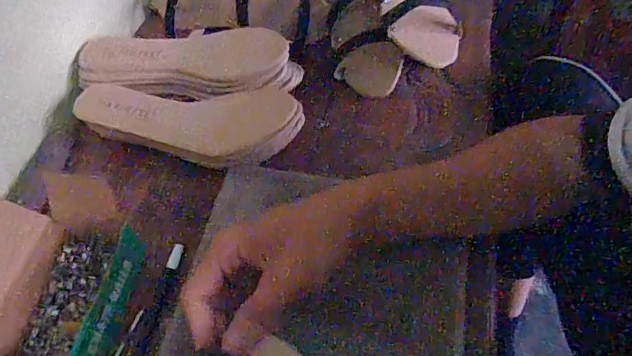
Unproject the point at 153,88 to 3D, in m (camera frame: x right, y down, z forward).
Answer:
(-0.173, -0.096, 0.481)

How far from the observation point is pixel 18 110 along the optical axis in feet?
1.545

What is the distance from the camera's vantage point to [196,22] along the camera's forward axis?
573 millimetres

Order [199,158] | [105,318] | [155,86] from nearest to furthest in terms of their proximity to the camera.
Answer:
[105,318], [199,158], [155,86]

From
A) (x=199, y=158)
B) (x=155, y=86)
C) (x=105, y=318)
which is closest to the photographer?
(x=105, y=318)

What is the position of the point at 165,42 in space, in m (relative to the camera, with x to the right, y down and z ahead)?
(-0.171, -0.153, 0.513)

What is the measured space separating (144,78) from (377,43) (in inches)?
9.82

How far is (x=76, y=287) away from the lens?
14.64 inches

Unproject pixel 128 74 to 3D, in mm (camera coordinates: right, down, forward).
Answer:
(-200, -111, 482)

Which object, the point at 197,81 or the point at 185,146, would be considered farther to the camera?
the point at 197,81

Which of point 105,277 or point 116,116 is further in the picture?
point 116,116

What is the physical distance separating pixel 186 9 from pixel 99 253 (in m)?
0.329

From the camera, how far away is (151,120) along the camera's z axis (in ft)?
1.480

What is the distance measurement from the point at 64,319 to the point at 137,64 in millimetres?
276

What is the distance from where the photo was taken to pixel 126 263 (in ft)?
1.263

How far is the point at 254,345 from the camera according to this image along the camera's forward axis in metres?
0.271

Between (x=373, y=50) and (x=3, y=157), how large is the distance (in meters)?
0.395

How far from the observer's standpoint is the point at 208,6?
0.553 meters

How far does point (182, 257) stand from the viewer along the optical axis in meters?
0.391

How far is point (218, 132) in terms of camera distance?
0.435m

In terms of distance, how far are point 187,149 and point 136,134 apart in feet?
0.196

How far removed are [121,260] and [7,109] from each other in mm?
222

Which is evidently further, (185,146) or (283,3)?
(283,3)
